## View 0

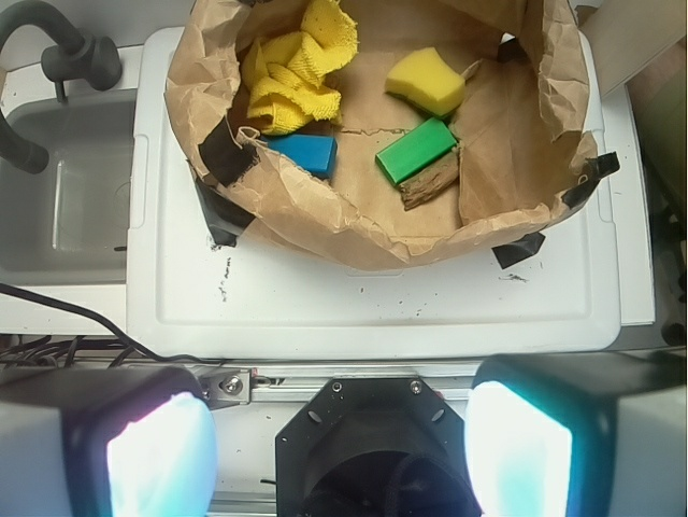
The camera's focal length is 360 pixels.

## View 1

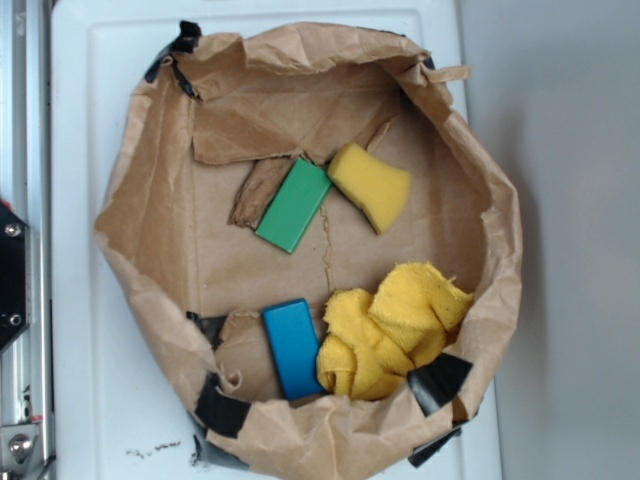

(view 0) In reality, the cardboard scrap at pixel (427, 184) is 2.5cm wide.
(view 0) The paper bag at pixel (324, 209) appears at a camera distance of 17.2cm.
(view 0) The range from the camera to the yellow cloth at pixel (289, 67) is 28.4cm.
